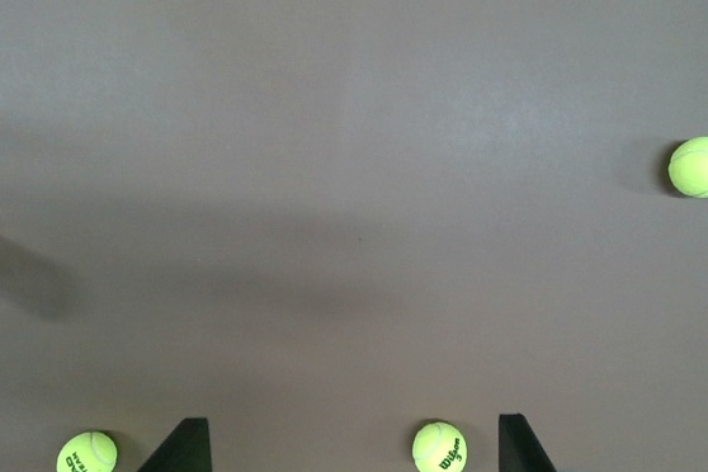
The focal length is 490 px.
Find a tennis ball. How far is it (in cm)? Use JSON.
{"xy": [704, 166], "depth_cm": 51.8}
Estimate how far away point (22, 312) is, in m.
0.645
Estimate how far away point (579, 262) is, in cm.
59.8
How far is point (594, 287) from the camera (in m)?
0.603
